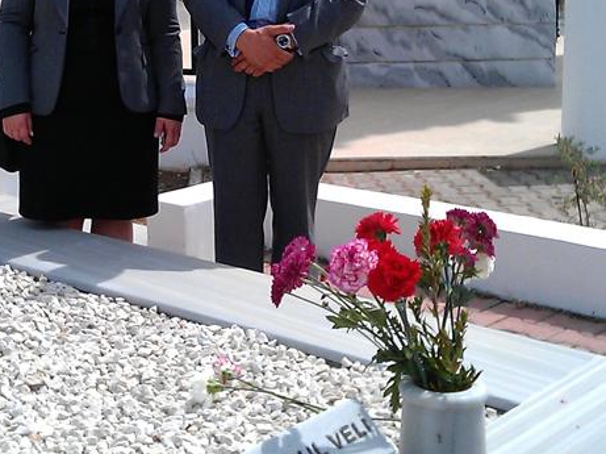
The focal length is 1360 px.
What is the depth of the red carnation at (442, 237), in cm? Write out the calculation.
Edges: (413, 240), (463, 240)
Physical size ≈ 9.6 cm
Size in the image = 463 − 413 = 50 px
Distance from the camera = focal length × physical size / size in the image = 1360 × 9.6 / 50 = 261.1 cm
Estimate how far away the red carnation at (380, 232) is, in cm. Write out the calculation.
Edges: (355, 230), (400, 230)
Physical size ≈ 8.5 cm
Size in the image = 400 − 355 = 45 px
Distance from the camera = focal length × physical size / size in the image = 1360 × 8.5 / 45 = 256.9 cm
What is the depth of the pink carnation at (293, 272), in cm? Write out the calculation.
Edges: (313, 244), (272, 303)
Physical size ≈ 13.9 cm
Size in the image = √((313 − 272)² + (303 − 244)²) = 72 px
Distance from the camera = focal length × physical size / size in the image = 1360 × 13.9 / 72 = 262.6 cm
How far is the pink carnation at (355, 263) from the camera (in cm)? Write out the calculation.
Edges: (352, 239), (352, 295)
Physical size ≈ 10.2 cm
Size in the image = 295 − 239 = 56 px
Distance from the camera = focal length × physical size / size in the image = 1360 × 10.2 / 56 = 247.7 cm
